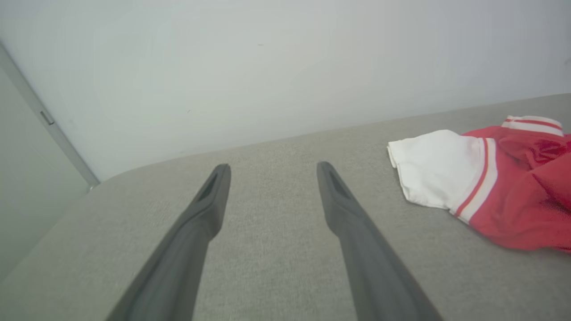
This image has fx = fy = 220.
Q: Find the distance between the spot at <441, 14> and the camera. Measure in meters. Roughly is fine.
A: 0.48 meters
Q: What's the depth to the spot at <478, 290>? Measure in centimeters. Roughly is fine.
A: 15 centimeters
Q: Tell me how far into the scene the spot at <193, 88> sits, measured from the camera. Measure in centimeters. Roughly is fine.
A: 52 centimeters
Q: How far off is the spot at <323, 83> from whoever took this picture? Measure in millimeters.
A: 536 millimeters
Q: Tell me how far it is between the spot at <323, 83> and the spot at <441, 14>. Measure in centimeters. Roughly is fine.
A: 31 centimeters
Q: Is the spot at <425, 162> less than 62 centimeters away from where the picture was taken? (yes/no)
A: yes
